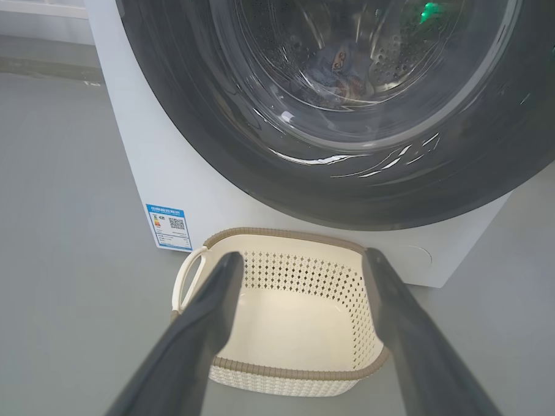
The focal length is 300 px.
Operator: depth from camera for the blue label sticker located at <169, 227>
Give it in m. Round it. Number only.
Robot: 0.56
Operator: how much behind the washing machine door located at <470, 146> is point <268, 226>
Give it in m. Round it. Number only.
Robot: 0.19
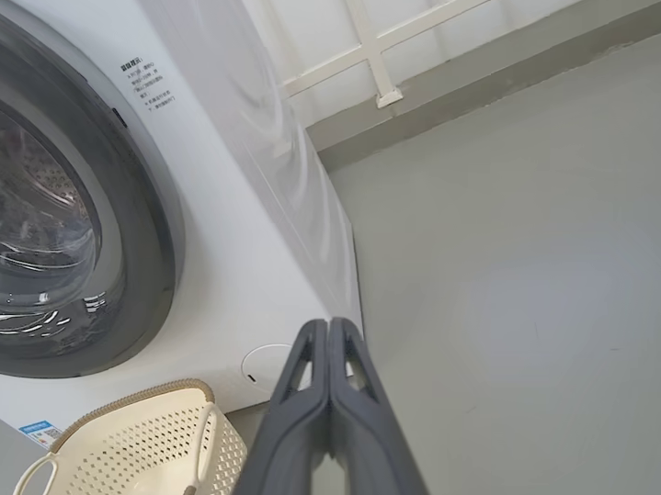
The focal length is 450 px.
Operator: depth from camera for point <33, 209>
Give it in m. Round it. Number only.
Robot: 0.52
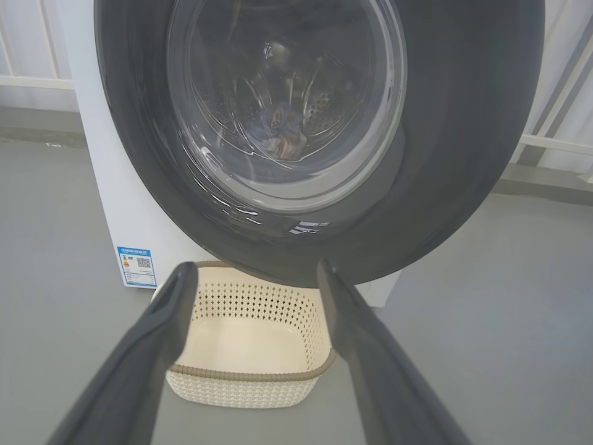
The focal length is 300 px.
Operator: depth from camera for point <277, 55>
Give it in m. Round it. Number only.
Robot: 0.41
